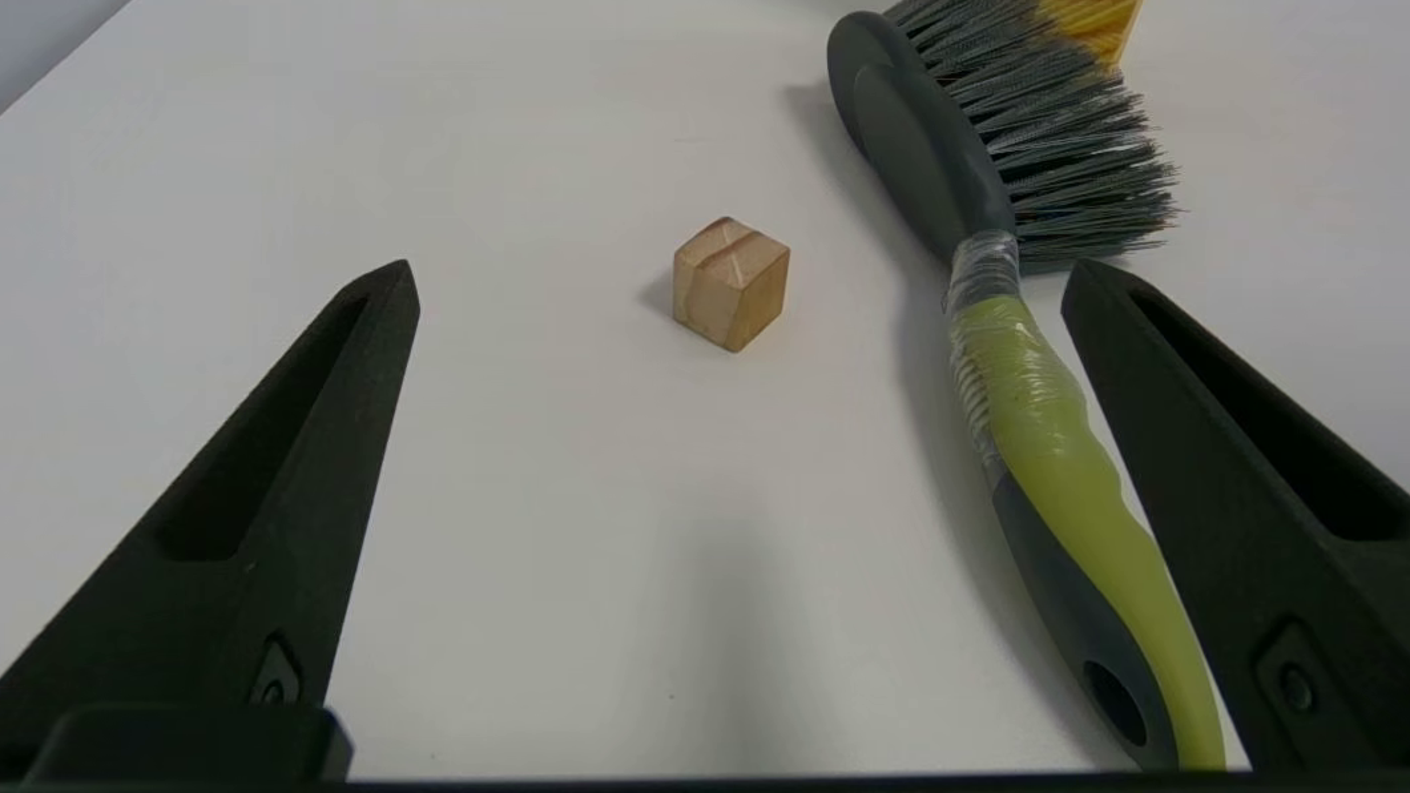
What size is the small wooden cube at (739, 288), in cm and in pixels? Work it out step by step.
True span ≈ 3.7 cm
Edge pixels: (674, 256), (782, 310)
Apparent span = √((782 - 674)² + (310 - 256)²) = 121 px
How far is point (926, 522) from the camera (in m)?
0.212
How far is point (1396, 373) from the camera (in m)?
0.253
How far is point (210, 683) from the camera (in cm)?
6.4
